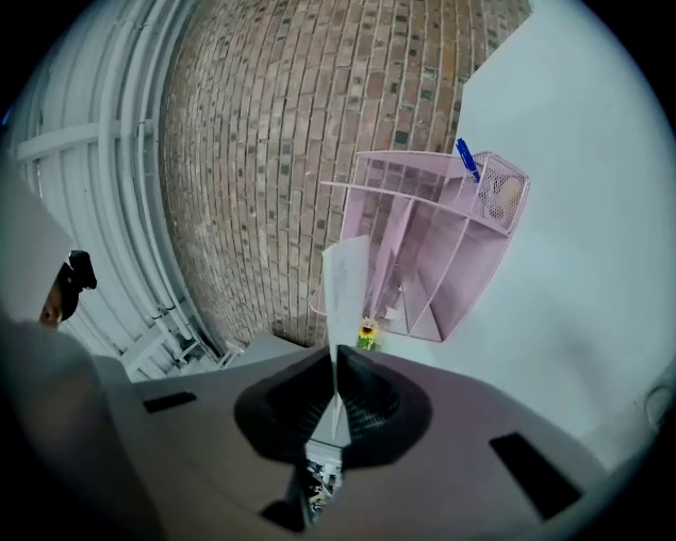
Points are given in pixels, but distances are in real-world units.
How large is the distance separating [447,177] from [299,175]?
1.670 ft

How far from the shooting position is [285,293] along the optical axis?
34.27 inches

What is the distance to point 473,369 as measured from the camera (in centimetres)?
17.0

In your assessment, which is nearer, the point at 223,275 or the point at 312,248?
the point at 312,248

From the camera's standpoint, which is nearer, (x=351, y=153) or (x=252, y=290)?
(x=351, y=153)

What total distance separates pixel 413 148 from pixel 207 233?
1.139 meters

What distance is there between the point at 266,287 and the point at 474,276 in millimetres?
930

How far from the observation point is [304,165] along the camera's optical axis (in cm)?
52.6

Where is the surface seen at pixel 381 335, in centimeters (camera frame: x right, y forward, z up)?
(20.3, 70.5, -30.5)

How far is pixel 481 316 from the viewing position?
0.624ft

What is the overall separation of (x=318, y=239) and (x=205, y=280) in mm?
1059

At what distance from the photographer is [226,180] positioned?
62.2 cm

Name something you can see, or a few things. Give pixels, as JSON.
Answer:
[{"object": "notebook", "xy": [346, 280]}, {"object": "organizer", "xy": [424, 265]}]

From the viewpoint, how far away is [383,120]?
0.392 metres

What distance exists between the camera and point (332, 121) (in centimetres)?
42.9

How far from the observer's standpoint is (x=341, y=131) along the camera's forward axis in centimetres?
44.0

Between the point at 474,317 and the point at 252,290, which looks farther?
the point at 252,290

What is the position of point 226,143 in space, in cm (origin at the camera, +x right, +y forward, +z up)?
(-51.3, 52.8, 58.2)
